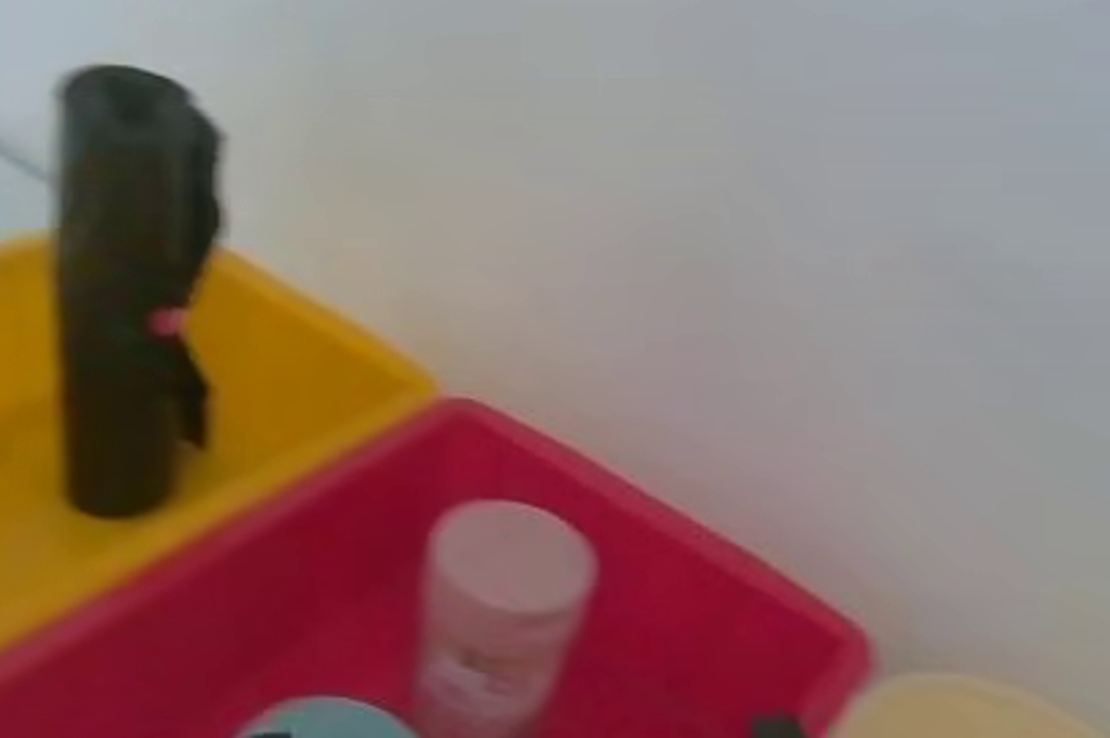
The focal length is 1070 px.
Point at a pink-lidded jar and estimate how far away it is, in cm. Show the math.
Location: (508, 565)
Edges: (423, 631), (572, 640)
Apparent span = √((572 - 423)² + (640 - 631)²) = 149 px
Real span ≈ 4.4 cm
Depth = focal length × real span / apparent span = 1070 × 4.4 / 149 = 31.6 cm
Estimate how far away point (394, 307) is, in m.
0.485
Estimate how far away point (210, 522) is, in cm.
31.8
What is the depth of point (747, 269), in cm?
38.7
